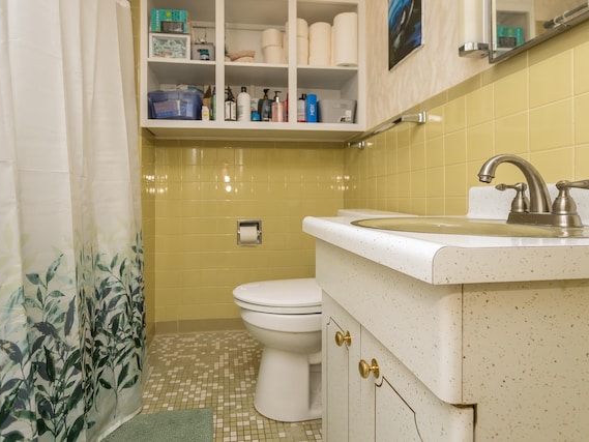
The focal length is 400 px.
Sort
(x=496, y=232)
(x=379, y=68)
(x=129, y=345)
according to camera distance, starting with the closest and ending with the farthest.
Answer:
1. (x=496, y=232)
2. (x=129, y=345)
3. (x=379, y=68)

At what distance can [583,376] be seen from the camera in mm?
467

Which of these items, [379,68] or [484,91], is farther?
[379,68]

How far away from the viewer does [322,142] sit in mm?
2442

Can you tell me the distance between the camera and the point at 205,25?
223 cm

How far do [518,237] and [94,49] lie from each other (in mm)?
1346

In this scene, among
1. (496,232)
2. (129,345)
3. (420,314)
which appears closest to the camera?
(420,314)

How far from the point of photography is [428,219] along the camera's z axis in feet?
2.95

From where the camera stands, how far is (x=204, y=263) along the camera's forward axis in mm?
2372

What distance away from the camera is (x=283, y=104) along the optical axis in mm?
2085

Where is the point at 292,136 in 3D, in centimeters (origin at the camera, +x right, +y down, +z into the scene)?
(-1, -49, 228)

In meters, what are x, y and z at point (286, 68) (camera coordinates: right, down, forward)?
(-0.04, -0.79, 2.06)

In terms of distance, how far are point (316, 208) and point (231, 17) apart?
1.18 meters

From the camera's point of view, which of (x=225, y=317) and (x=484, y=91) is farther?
(x=225, y=317)

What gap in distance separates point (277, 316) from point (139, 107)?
1.24 metres

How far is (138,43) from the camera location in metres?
1.94

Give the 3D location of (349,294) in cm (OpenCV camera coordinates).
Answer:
(11, 14, 78)

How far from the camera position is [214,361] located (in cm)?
198

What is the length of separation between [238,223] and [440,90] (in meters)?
1.41

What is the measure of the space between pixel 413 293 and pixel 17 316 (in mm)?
820

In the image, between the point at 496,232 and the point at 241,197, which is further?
the point at 241,197

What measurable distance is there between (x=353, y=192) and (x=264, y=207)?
54 centimetres

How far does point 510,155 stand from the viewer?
0.75 metres
